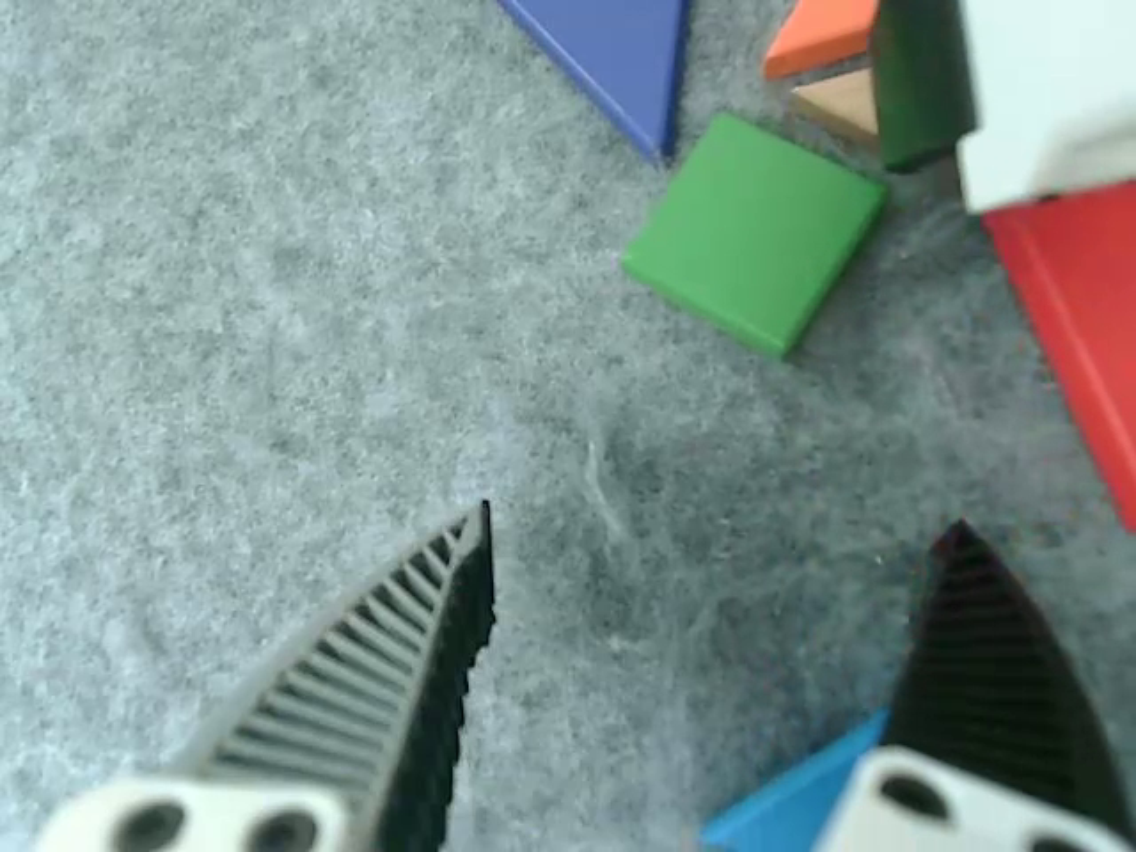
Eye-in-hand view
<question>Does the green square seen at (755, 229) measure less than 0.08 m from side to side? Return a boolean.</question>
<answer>True</answer>
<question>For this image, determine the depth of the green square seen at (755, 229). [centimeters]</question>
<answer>14.4</answer>
